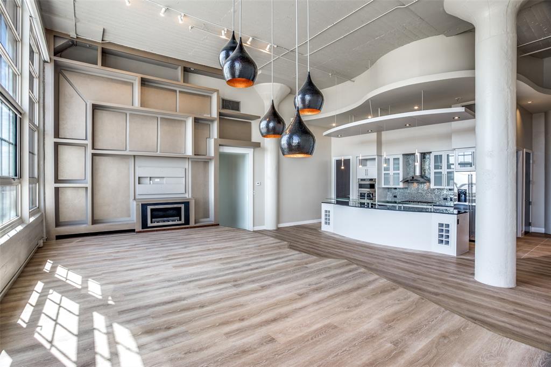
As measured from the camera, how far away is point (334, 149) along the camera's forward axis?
9.96 meters

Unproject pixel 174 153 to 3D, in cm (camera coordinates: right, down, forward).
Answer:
(-240, -72, 659)

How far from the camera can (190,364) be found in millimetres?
1691

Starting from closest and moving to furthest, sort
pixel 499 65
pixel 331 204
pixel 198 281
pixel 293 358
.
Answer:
pixel 293 358 < pixel 198 281 < pixel 499 65 < pixel 331 204

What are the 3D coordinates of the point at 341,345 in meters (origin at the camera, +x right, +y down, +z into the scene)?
(0.46, 1.13, 1.92)

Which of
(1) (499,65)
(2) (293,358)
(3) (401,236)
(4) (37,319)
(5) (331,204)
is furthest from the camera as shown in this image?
(5) (331,204)

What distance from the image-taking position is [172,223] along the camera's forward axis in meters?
6.20

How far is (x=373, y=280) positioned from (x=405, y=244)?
10.5 ft

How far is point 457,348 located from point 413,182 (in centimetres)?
696

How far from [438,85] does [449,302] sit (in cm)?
412

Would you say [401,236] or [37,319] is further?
[401,236]

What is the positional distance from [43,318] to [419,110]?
8582 millimetres

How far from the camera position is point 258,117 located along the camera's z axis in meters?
7.85

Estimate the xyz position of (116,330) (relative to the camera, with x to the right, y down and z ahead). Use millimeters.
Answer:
(-1163, 1073, 2023)

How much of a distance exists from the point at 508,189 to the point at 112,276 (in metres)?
5.04

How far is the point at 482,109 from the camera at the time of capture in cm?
382

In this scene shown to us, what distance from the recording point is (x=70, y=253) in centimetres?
409

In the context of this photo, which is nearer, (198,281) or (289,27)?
(198,281)

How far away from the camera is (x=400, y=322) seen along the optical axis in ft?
7.31

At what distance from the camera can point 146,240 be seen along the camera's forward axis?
5023 mm

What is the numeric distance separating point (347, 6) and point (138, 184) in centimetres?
543

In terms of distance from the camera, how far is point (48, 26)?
5.00 metres
